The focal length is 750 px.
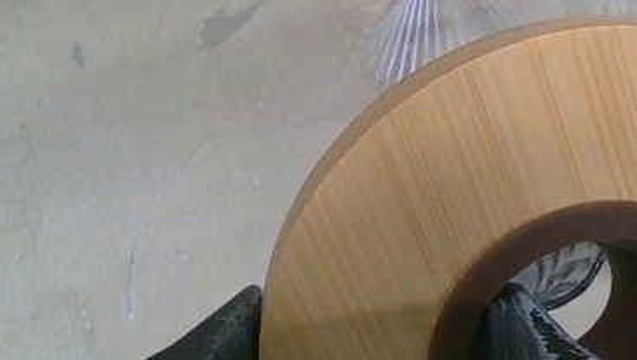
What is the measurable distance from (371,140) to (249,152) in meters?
0.23

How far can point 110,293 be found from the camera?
306 mm

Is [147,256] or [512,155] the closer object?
[512,155]

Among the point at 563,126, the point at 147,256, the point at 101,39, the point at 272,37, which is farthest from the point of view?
the point at 272,37

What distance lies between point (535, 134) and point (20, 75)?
0.26m

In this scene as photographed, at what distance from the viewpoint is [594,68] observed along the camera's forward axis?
0.378 feet

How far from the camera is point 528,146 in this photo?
11.8 centimetres

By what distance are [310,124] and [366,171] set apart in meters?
0.24

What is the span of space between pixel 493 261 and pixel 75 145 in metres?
0.24

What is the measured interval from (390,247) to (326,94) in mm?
244

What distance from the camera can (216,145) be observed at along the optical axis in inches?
13.25

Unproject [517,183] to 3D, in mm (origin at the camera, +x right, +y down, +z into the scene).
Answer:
(33, 1, 120)

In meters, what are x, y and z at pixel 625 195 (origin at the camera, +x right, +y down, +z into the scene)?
(0.052, 0.003, 0.121)

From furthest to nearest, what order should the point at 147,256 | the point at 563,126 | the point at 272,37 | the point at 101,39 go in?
the point at 272,37 → the point at 101,39 → the point at 147,256 → the point at 563,126

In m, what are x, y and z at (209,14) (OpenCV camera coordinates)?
(-0.049, -0.076, 0.356)

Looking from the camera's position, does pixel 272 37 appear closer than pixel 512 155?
No

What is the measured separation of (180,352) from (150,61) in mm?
249

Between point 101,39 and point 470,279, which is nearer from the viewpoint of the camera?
point 470,279

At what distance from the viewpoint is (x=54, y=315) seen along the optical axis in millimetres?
298

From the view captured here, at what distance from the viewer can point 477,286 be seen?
12.3 centimetres

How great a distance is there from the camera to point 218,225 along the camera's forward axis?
326 mm

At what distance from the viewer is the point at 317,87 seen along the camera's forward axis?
36.0cm

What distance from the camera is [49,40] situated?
33.1 centimetres
